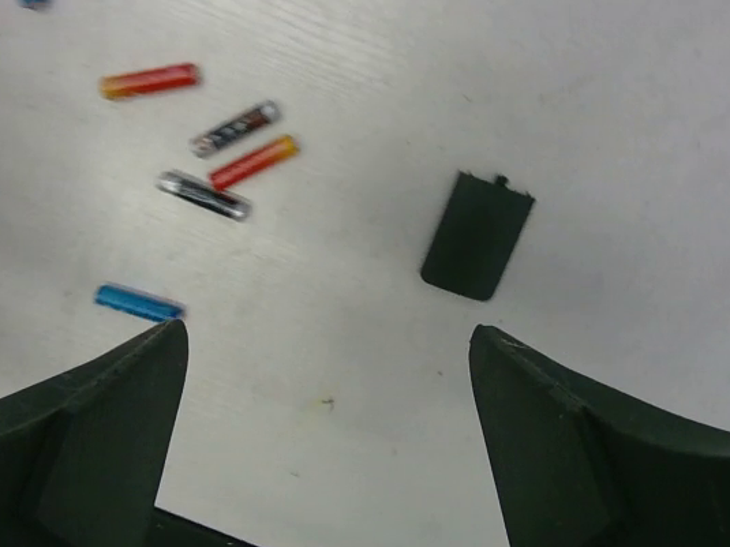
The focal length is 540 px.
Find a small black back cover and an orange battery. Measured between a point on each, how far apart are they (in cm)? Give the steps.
Small black back cover: at (483, 216), depth ≈ 25.4 cm
Orange battery: at (180, 75), depth ≈ 23.8 cm
Offset in the image plane ≈ 15.2 cm
Depth offset = 25.4 - 23.8 = 1.6 cm
Total distance = √(offset in the image plane² + depth offset²) = √(15.2² + 1.6²) = 15.3 cm
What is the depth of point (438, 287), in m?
0.266
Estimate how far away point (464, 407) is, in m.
0.286
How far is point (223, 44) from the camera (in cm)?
24.3
